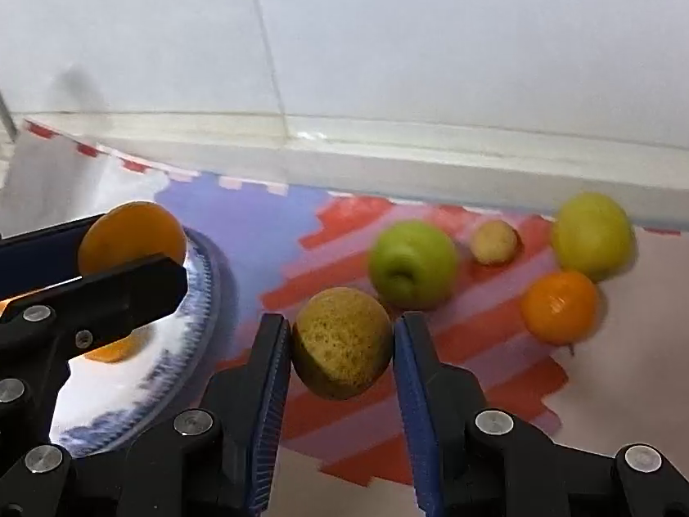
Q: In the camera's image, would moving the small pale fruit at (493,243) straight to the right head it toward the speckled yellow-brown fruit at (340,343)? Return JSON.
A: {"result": "no"}
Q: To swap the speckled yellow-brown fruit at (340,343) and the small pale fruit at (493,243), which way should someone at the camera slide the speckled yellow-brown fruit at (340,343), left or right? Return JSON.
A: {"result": "right"}
